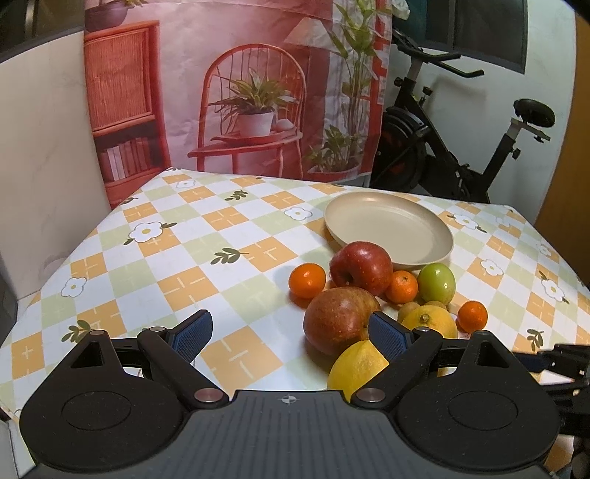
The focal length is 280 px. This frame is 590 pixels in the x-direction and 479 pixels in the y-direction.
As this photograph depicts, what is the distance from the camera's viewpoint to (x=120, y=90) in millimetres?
547

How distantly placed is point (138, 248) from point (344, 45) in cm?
108.4

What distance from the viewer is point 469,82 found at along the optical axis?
1.05m

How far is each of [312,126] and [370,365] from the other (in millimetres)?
1045

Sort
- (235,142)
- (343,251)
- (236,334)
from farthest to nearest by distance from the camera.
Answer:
(235,142)
(343,251)
(236,334)

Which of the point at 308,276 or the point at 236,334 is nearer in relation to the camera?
the point at 236,334

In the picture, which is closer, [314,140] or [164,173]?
[164,173]

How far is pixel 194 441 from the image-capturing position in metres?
0.04

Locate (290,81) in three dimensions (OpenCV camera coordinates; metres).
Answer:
(0.005, -0.604, 0.862)

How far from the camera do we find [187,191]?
0.49 m

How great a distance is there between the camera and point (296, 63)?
2.726 feet

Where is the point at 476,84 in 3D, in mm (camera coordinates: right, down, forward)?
(1003, -880, 1023)

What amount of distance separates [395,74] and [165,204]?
1383mm

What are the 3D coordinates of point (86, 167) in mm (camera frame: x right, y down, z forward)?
(-769, -311, 804)

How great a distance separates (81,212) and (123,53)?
656 mm

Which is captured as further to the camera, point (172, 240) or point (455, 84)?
point (455, 84)

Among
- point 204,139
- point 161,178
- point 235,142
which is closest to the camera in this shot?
point 161,178

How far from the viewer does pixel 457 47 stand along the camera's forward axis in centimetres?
107.2

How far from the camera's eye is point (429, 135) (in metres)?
1.16

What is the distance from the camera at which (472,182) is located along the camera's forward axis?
3.486ft

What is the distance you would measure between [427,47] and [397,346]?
190.8 cm

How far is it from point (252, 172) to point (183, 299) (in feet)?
2.55

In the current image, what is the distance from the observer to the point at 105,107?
54.5 centimetres
